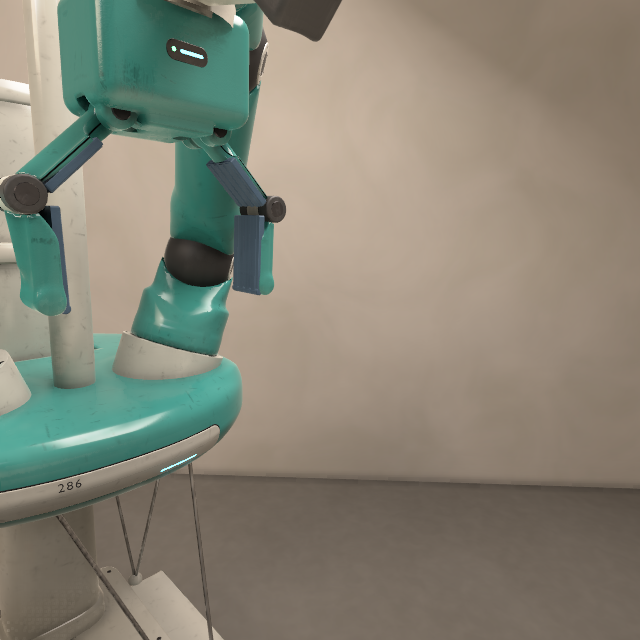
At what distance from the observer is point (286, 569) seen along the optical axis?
137.0 cm

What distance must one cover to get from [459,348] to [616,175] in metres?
0.798

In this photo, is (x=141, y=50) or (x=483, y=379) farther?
(x=483, y=379)

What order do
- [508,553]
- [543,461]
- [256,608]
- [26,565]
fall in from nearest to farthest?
[26,565] → [256,608] → [508,553] → [543,461]

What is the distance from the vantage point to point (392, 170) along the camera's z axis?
64.33 inches

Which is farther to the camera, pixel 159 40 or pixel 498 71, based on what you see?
pixel 498 71

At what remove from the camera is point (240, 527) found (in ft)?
5.089

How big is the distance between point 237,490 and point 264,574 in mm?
450

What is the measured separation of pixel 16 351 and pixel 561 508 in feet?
5.858

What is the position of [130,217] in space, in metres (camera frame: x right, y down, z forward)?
(-0.668, -0.361, 1.669)

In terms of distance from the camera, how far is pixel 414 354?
5.790 ft

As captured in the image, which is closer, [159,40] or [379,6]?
[159,40]

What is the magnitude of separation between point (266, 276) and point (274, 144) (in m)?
1.476

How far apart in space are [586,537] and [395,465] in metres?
0.669

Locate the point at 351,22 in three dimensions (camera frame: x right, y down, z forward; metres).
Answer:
(0.103, -0.969, 1.542)

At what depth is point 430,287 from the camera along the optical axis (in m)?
1.715

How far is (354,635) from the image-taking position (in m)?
1.158

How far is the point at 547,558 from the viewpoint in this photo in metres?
1.454

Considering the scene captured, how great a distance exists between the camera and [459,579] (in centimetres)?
135.4

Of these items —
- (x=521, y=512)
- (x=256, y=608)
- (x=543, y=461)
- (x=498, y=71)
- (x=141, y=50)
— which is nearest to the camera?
(x=141, y=50)

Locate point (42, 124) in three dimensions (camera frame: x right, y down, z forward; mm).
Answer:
(-327, -230, 557)

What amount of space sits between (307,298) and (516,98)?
38.49 inches

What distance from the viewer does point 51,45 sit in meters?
0.544
